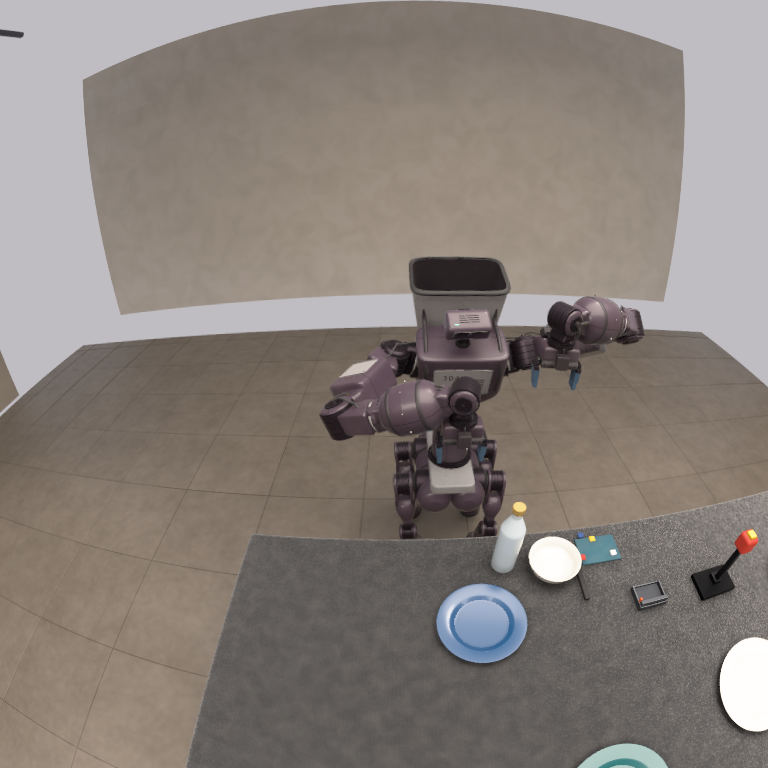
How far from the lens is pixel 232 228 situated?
5089 mm

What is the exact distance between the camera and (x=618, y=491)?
7.177ft

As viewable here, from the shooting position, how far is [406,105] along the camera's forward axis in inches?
164.91

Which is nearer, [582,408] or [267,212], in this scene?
[582,408]

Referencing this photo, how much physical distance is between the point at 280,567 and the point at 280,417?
209.4cm

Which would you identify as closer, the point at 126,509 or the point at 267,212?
the point at 126,509

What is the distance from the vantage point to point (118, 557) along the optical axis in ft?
6.079

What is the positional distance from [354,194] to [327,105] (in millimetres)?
1291

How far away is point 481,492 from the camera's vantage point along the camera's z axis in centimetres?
162.8

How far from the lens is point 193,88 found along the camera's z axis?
3979 mm

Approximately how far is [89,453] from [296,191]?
4.047 metres

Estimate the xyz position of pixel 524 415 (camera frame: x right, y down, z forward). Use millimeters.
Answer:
(1094, 245, 2960)

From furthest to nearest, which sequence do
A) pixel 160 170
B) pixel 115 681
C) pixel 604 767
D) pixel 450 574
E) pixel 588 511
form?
pixel 160 170
pixel 588 511
pixel 115 681
pixel 450 574
pixel 604 767

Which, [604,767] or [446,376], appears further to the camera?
[446,376]

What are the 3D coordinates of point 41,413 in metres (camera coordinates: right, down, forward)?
(-3.750, 0.323, 3.209)

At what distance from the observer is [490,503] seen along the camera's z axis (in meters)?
1.677

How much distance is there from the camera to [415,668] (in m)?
0.791

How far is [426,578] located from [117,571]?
6.248 ft

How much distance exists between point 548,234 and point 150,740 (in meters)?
6.319

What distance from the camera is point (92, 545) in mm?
1899

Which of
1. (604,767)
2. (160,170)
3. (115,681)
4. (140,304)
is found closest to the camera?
(604,767)

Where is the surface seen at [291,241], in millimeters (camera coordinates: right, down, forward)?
(-1288, -1984, 5193)

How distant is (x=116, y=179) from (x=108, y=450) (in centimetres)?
455.4
